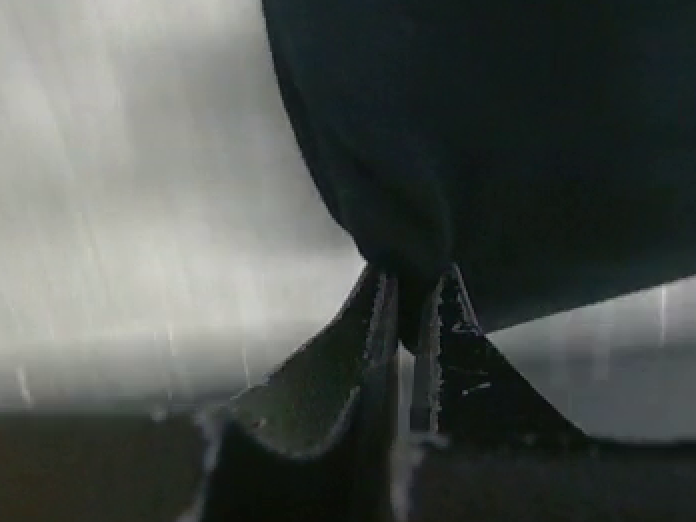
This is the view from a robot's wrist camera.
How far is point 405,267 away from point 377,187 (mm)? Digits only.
16
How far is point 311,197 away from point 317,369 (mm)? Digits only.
63
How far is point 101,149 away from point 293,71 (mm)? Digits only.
37
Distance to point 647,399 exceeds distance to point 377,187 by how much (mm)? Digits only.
62
